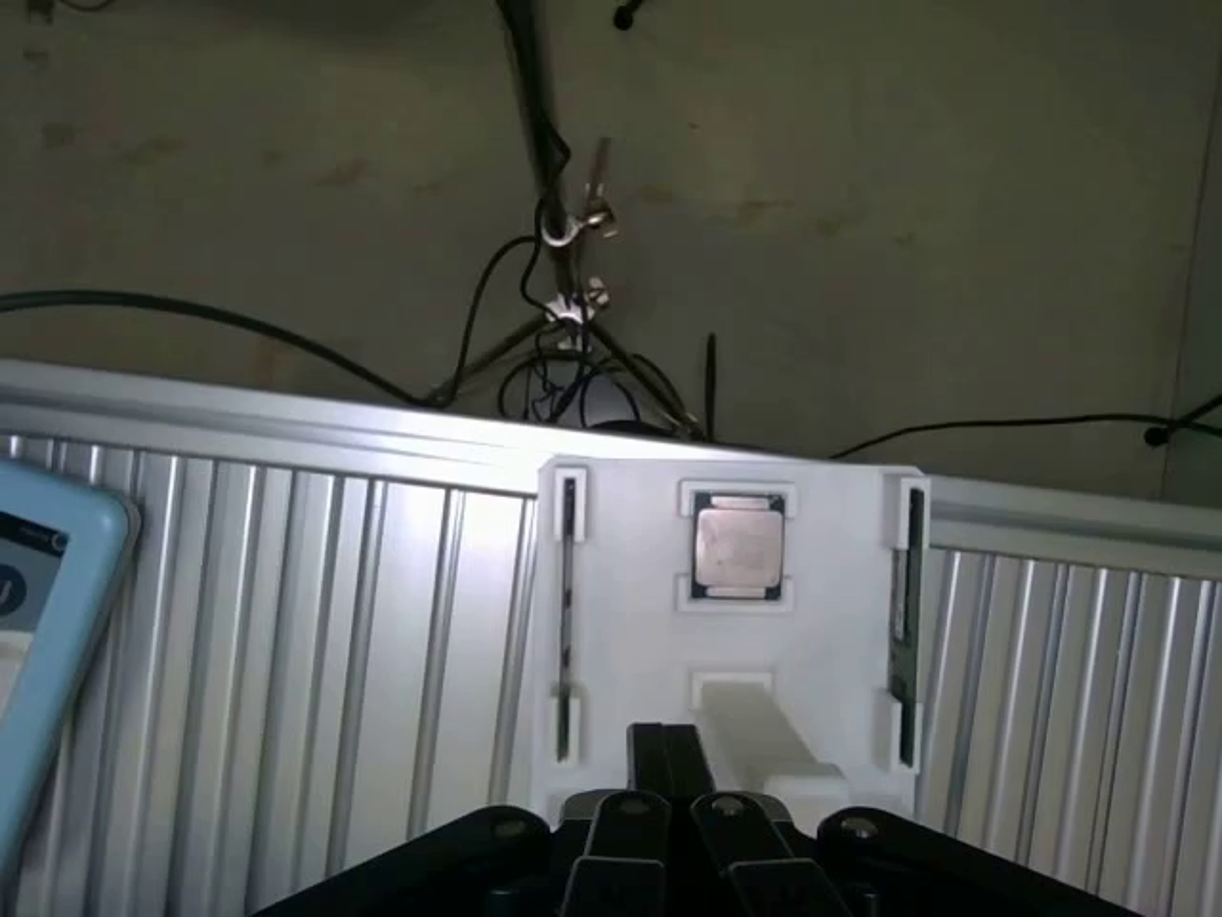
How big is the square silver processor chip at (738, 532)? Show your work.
Real size: about 5.0 cm
Edges: (737, 599), (739, 496)
Size in the image = sqrt((739 - 737)^2 + (599 - 496)^2) = 103 px
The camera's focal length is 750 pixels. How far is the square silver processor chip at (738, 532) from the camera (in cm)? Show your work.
Depth = focal length * real size / size in the image = 750 * 5.0 / 103 = 36.4 cm
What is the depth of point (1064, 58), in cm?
129.0
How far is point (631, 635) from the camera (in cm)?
37.8
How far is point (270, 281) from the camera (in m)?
1.219
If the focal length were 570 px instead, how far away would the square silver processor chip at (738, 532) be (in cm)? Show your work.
Depth = focal length * real size / size in the image = 570 * 5.0 / 103 = 27.7 cm
